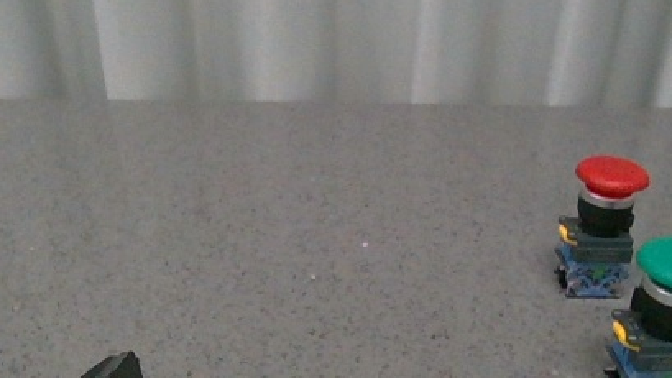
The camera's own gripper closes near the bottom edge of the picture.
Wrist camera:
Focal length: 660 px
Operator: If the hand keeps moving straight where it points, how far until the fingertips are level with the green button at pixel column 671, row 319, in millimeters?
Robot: ~144 mm
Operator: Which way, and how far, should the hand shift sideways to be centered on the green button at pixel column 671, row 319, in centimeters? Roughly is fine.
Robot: right: 13 cm
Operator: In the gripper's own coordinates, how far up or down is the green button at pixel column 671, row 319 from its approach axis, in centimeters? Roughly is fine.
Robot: down: 10 cm
